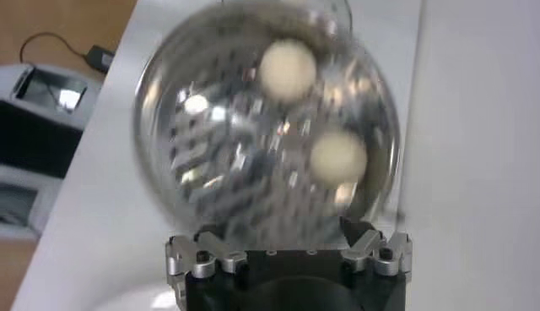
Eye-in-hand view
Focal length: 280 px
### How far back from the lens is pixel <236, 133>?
Depth: 0.360m.

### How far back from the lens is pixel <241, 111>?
Depth: 0.368m.

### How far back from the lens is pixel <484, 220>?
Depth: 0.415m.

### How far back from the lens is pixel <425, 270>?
Depth: 0.452m.

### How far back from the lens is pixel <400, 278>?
Depth: 0.145m.

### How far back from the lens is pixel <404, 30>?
Depth: 0.641m.

